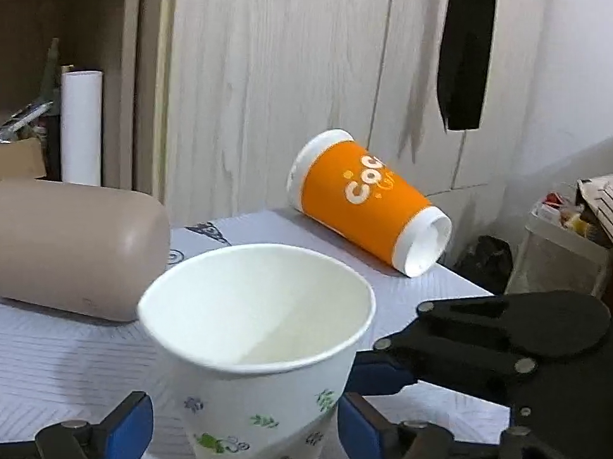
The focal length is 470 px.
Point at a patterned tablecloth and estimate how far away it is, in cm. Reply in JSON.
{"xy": [14, 363], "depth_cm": 23.3}
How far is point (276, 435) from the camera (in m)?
0.142
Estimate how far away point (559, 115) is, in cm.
104.9
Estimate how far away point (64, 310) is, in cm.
26.5
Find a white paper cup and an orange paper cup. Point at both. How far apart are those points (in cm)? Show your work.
White paper cup: at (267, 337), depth: about 18.1 cm
Orange paper cup: at (362, 201), depth: about 36.9 cm
Offset across the image: about 12.6 cm
Depth offset = 36.9 - 18.1 = 18.8 cm
Distance = sqrt(offset across the image^2 + depth offset^2) = sqrt(12.6^2 + 18.8^2) = 22.6 cm
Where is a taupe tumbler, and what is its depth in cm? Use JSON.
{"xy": [71, 258], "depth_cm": 24.2}
